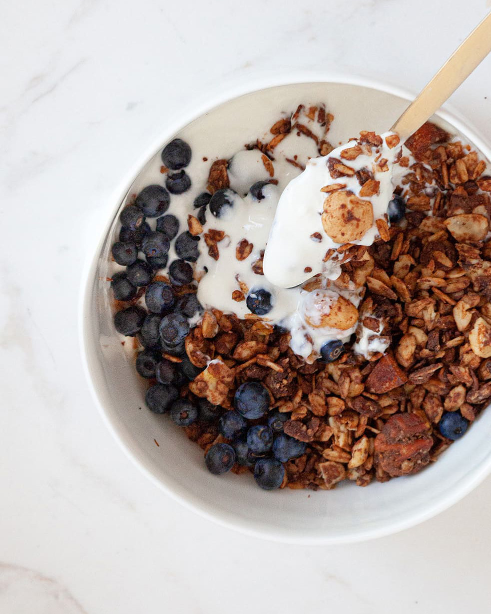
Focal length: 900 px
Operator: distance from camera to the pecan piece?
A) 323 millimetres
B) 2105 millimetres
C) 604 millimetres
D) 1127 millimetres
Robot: A)
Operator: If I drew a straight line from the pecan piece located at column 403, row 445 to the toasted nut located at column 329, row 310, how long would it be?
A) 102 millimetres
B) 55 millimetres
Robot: B)
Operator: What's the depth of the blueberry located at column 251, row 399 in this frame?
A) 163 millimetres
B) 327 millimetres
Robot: B)
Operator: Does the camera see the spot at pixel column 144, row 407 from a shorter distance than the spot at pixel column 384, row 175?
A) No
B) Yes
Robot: A)
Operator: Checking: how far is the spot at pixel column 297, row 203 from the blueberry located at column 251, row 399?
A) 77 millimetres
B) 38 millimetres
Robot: A)
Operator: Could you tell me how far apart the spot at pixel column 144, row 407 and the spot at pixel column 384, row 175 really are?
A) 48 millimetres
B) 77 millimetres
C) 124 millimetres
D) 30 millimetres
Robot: C)
